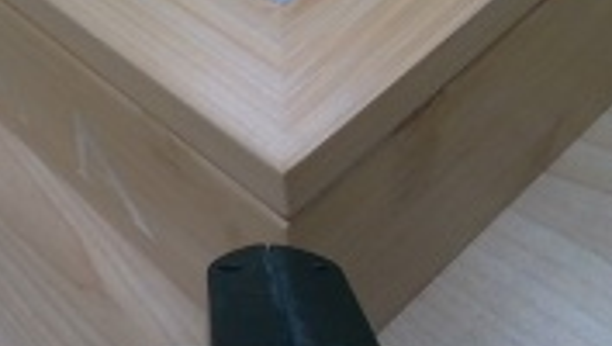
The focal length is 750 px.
Tell me: the spot at pixel (39,326) or the spot at pixel (444,32), which is nearer the camera?
Answer: I'd say the spot at pixel (444,32).
Is it the spot at pixel (548,105) or the spot at pixel (506,60) that's farther from the camera?
Answer: The spot at pixel (548,105) is farther.
What is the distance between the camera and the spot at pixel (174,240)? In mm, please. No need to be exact.
Answer: About 164 mm.
Can you estimate how far the spot at pixel (240,126) is from the spot at pixel (506,60)? In mm, please. No need to be exact.
Answer: I'd say 57 mm.
Is the spot at pixel (240,126) or is the spot at pixel (129,150) the farther one from the camera?
Answer: the spot at pixel (129,150)
If I drew a straight line from the spot at pixel (39,326) to the spot at pixel (129,150), how long would it be? In mm, please. No need to be exact.
Answer: Looks like 67 mm.
what is distance between the spot at pixel (444,32) and the spot at pixel (174,240)
In mm, please. No need to be exact.
Answer: It's about 77 mm.
